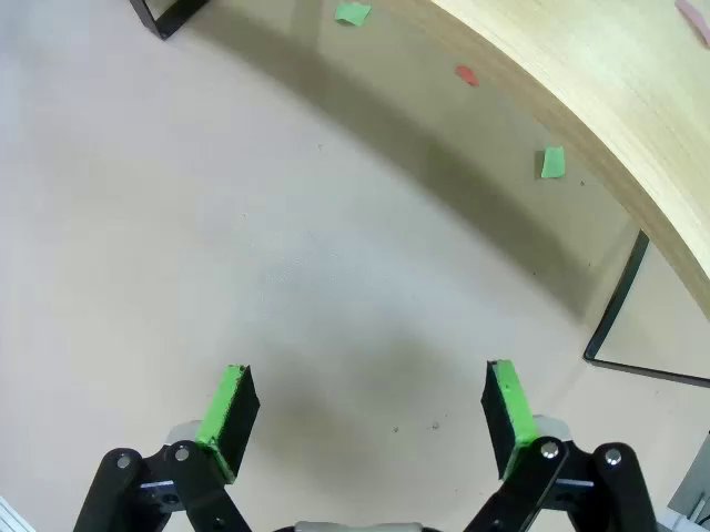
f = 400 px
depth reading for the green scrap at (554, 163) (centimeters): 26.3
the surface at (384, 309) to the green scrap at (554, 163) dist (centimeters): 16.7
the surface at (251, 320) z distance from camera (centimeters): 23.6
3D dist the surface at (222, 23) to the surface at (470, 507) (centimeters): 39.6
lens-to-surface at (222, 23) distance (centimeters): 24.6
estimated depth of the surface at (470, 507) (centimeters): 24.2
Euclidean distance the surface at (492, 477) to the surface at (521, 129) (centimeters): 25.1
